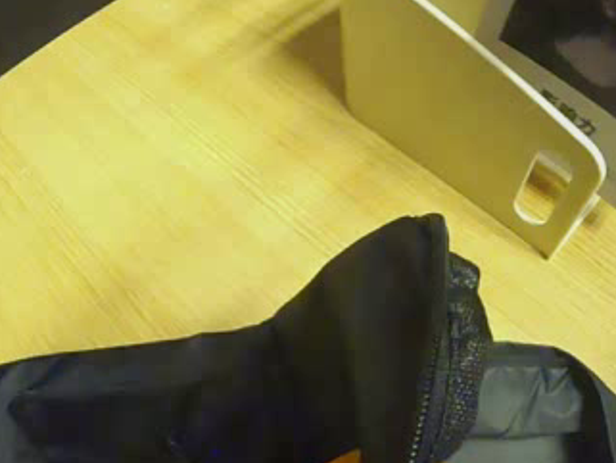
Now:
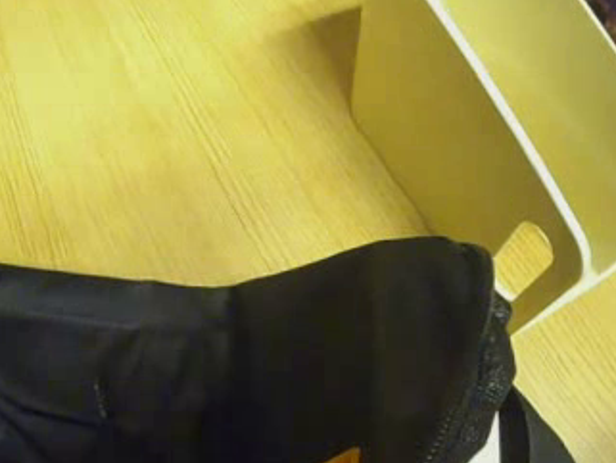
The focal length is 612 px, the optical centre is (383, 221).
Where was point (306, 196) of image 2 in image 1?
[344, 194]
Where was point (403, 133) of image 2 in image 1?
[412, 115]
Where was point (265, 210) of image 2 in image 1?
[314, 213]
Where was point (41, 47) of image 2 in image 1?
[43, 127]
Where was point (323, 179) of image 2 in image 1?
[351, 175]
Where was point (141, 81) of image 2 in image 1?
[153, 134]
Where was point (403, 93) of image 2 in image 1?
[399, 79]
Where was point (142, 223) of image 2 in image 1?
[210, 254]
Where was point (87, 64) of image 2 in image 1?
[95, 131]
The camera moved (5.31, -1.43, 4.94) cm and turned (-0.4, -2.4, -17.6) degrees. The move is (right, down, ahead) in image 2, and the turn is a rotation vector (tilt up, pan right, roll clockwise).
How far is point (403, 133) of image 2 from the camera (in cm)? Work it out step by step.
Match in image 1: (412, 115)
Lens distortion: too large to triangulate
Estimated depth ≈ 39.6 cm
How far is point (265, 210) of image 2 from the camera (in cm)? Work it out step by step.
Match in image 1: (314, 213)
Lens distortion: small
Corrected for the turn = (314, 213) rotated by (0.4, 2.4, 17.6) degrees = (346, 192)
Parallax in x = 346 - 265 = 81 px
Pixels from centre = 346 - 383 = -37 px
Depth = (focal length · move right - pixels from centre · move ahead) / parallax = (612 · 5.31 - (-37) · 4.94) / 81 = (3249.72 - (-182.78)) / 81 = 3432.5 / 81 = 42.4 cm
